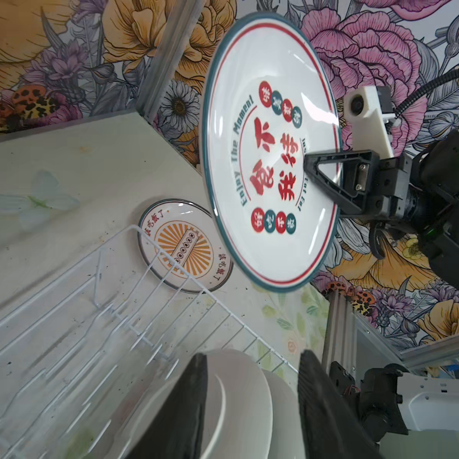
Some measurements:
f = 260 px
Say how the jaws should travel, in their own frame, to arrive at the round white dark-rimmed plate at pixel x=269, y=112.
right: 1.5 centimetres; up: 6.7 centimetres; forward: 16.4 centimetres
Compute the lateral displacement of the dish rack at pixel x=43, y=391 from the center of the fingertips.
left: 23.6 centimetres
Vertically, in the gripper's view, how far is the dish rack from the jaws' center line?
down: 20.4 centimetres
Measured only along the gripper's pointing direction, how far away from the fingertips is the dish rack?
about 12.1 centimetres
